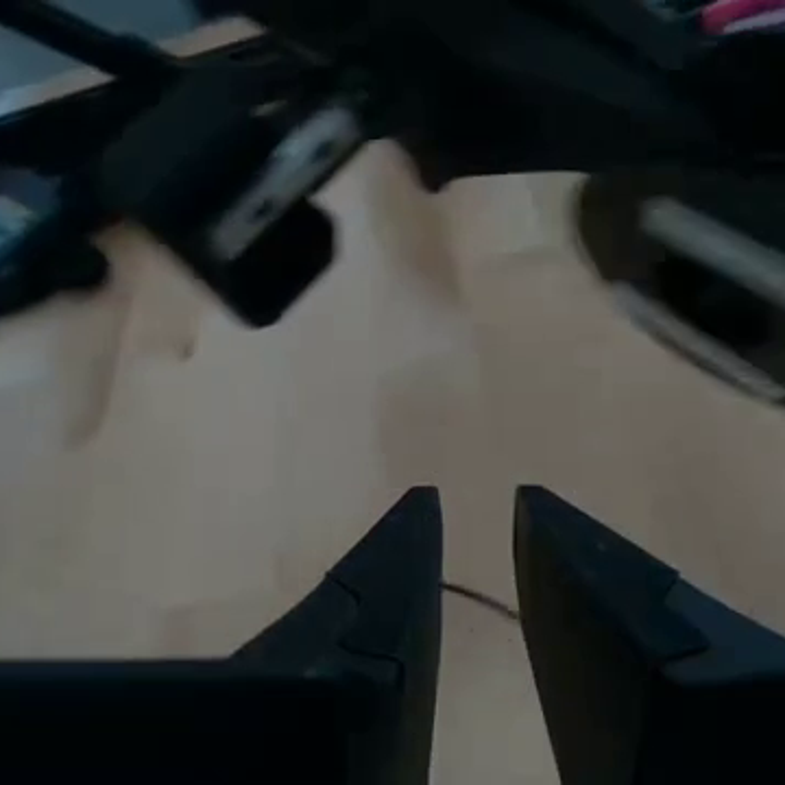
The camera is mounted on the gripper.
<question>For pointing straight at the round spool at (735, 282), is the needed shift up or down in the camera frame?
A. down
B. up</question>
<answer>B</answer>
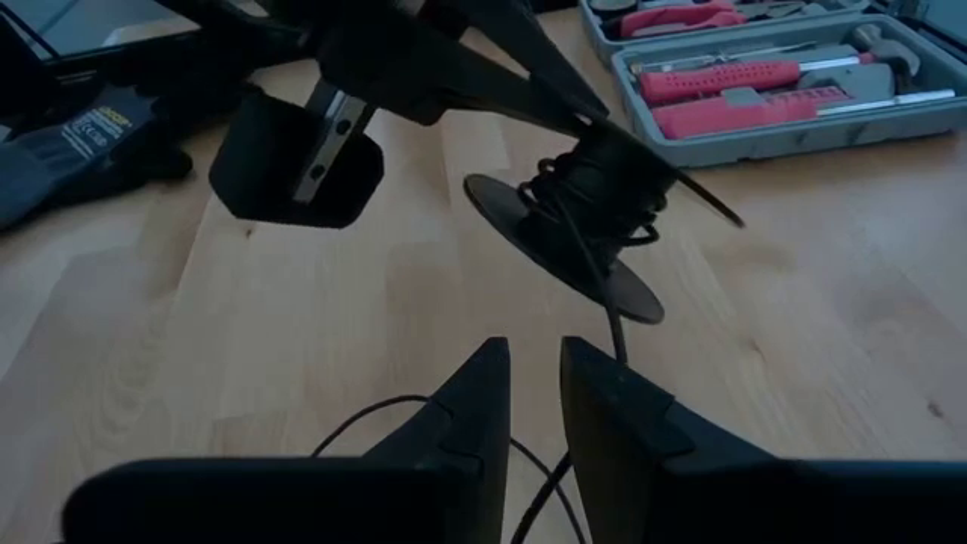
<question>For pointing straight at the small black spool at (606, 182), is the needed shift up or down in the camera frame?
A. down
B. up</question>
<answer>B</answer>
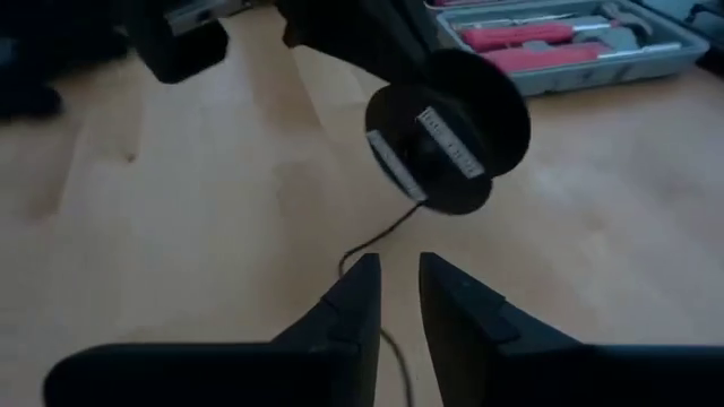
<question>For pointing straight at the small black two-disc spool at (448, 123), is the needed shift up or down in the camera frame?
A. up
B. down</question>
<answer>A</answer>
